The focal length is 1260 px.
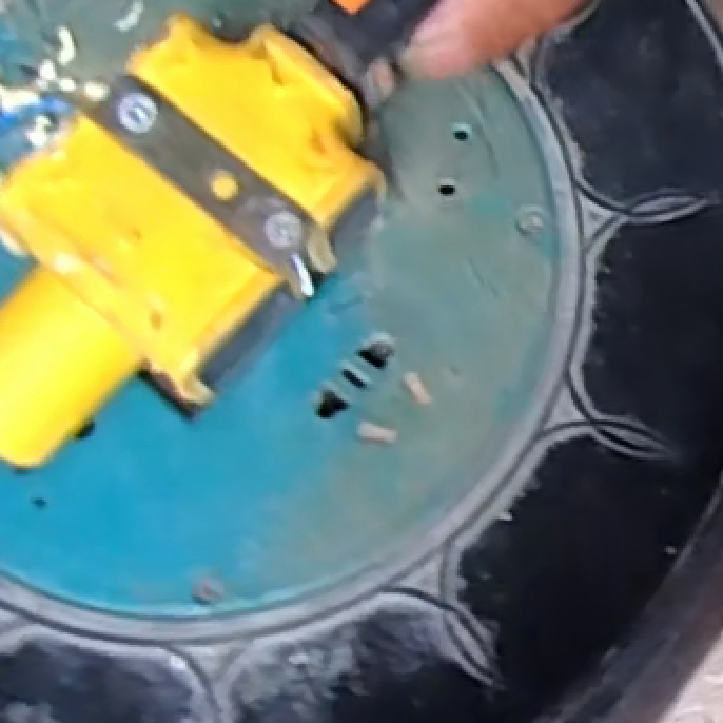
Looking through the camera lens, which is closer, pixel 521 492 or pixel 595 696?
pixel 595 696

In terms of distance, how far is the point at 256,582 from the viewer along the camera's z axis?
28.7 centimetres

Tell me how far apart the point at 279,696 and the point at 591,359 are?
103 millimetres

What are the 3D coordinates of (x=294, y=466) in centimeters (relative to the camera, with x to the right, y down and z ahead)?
(-1.5, 2.4, 29.3)

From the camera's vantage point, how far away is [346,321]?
0.30 metres

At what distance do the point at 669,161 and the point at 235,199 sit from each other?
106 mm

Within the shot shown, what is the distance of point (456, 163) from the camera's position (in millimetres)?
310

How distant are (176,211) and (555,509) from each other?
0.11 metres

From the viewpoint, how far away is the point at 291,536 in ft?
0.95

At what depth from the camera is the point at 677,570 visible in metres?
0.27

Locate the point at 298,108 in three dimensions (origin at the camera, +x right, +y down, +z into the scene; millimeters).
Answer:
(-14, -56, 279)

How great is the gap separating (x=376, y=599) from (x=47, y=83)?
0.15 meters

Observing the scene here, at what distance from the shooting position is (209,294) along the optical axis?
0.27 metres

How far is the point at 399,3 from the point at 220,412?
0.10 m

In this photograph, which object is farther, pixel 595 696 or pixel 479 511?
pixel 479 511

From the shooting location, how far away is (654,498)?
0.911 feet

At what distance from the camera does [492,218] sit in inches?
12.04

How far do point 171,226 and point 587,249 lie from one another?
0.10 m

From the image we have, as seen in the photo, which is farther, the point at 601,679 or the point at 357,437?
the point at 357,437

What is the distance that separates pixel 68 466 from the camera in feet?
0.97

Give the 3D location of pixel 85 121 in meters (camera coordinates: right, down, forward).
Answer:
(-0.060, -0.053, 0.281)
